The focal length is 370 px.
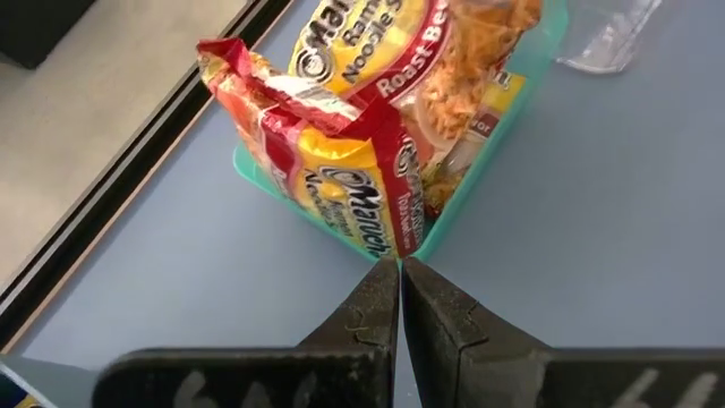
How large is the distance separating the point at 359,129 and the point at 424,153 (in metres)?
0.066

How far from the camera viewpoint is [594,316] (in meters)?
0.202

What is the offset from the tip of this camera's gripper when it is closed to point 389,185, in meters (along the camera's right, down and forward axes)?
(-0.001, -0.028, 0.035)

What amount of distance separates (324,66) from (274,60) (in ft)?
0.538

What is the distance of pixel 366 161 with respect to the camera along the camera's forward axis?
132mm

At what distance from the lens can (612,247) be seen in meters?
0.214

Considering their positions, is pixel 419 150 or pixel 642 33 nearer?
pixel 419 150

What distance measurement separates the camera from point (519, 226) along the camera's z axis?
23.0 cm

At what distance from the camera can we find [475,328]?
6.4 cm

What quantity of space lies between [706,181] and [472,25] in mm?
170

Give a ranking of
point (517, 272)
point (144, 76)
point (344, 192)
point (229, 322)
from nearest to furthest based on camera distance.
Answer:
point (344, 192) < point (517, 272) < point (229, 322) < point (144, 76)

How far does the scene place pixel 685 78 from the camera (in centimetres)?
24.4

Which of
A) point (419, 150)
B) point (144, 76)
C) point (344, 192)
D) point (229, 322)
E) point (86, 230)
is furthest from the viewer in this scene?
point (144, 76)

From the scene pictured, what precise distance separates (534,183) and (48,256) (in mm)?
364

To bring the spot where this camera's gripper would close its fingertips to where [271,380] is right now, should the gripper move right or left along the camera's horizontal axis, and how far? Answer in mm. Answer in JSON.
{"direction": "left", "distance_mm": 19}

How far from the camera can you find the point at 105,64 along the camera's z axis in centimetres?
175.0

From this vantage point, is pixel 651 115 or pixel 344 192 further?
pixel 651 115

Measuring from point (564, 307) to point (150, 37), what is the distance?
2.115m

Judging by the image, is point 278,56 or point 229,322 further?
point 278,56

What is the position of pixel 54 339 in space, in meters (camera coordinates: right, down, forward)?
(-0.229, 0.097, 0.268)

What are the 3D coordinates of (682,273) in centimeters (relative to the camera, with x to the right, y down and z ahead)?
(17.6, 3.7, 20.1)

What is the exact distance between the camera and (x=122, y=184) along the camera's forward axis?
304 mm

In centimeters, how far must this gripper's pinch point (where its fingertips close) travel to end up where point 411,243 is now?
7.9

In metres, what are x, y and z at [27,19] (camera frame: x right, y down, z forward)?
(-1.640, -0.910, 1.769)

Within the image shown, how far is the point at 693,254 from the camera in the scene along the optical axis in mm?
203

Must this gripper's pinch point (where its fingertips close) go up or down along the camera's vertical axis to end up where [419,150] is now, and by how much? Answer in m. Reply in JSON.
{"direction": "up", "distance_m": 0.048}

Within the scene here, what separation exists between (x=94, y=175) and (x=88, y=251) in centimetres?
150.2
